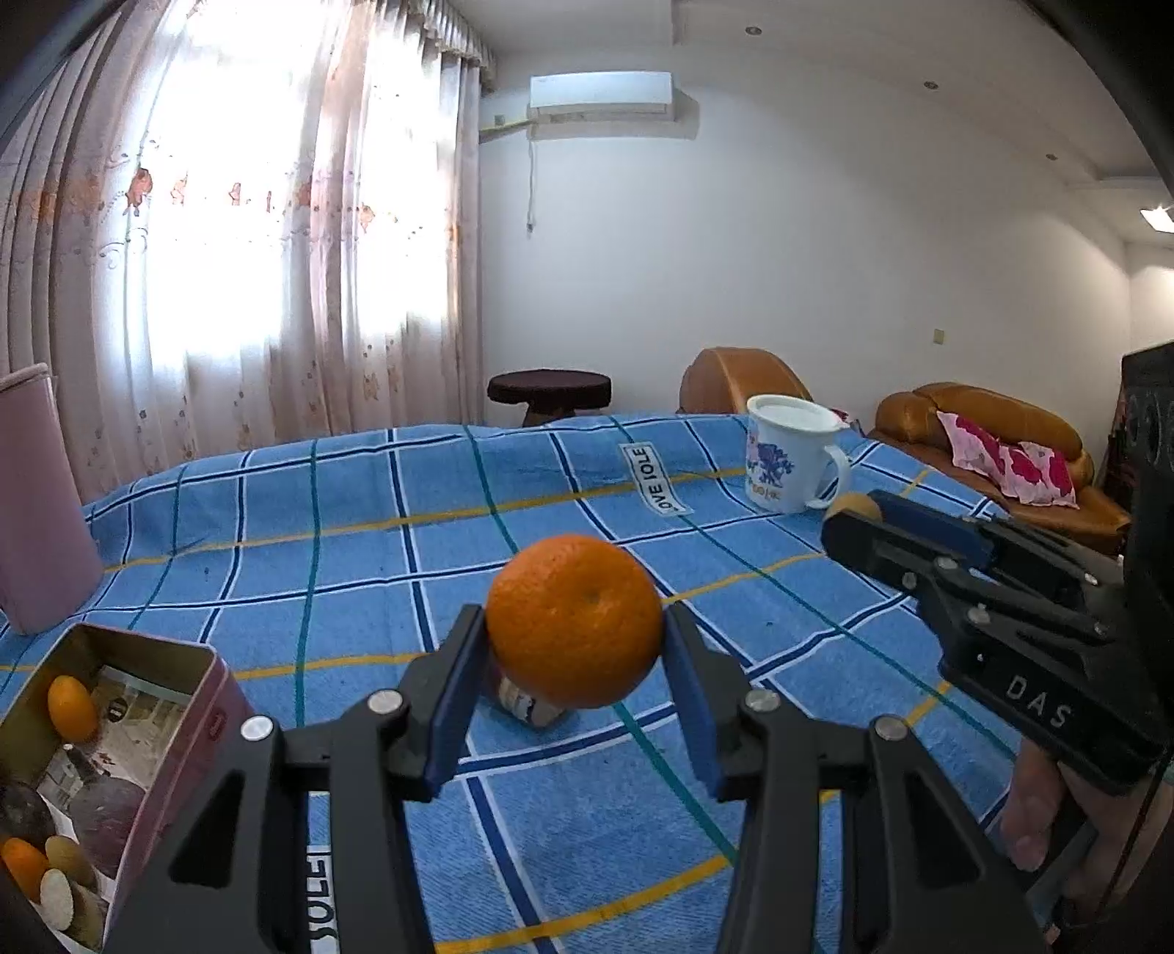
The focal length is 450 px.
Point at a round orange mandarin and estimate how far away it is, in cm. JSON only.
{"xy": [574, 621], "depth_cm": 9.9}
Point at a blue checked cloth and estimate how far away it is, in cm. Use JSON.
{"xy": [367, 544], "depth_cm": 32.7}
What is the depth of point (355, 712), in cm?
7.0
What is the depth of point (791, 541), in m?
0.35
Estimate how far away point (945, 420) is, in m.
1.75
